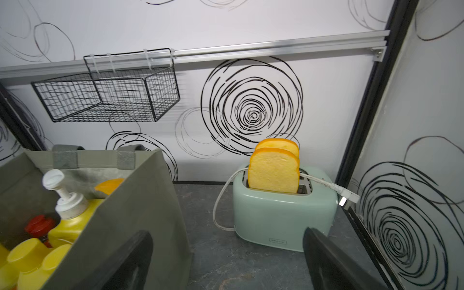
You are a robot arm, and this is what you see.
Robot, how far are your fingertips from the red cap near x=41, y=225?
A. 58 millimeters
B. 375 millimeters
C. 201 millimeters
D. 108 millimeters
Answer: B
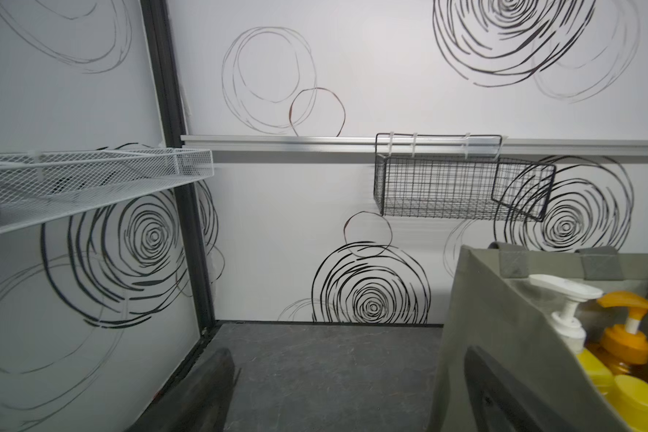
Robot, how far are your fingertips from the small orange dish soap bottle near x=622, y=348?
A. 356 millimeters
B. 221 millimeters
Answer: A
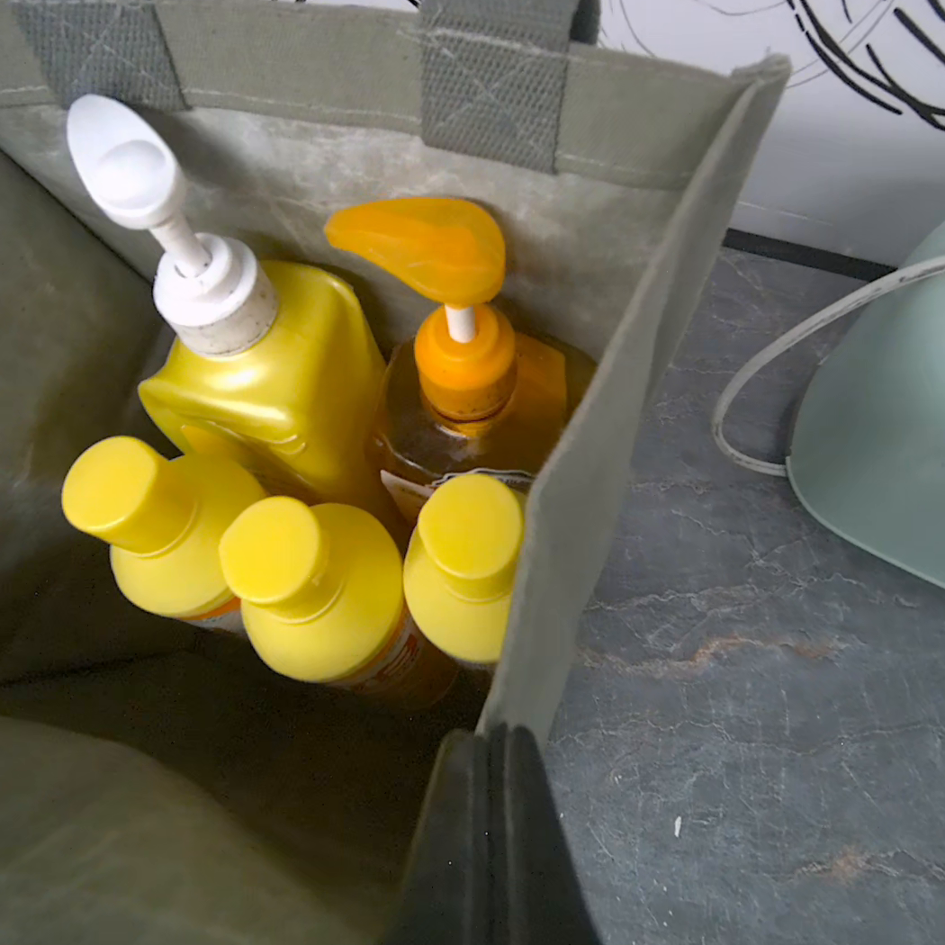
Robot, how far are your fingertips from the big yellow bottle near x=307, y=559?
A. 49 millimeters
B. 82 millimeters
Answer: B
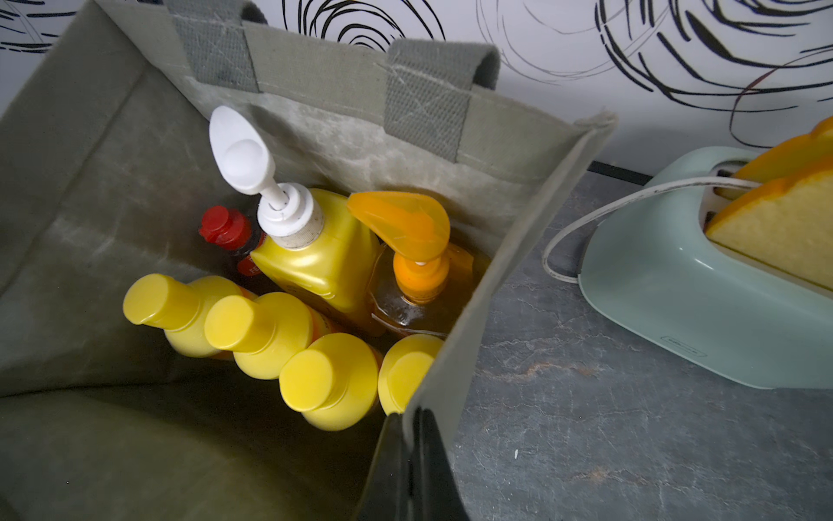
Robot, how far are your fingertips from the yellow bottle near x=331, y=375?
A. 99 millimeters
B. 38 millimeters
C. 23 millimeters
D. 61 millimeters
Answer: D
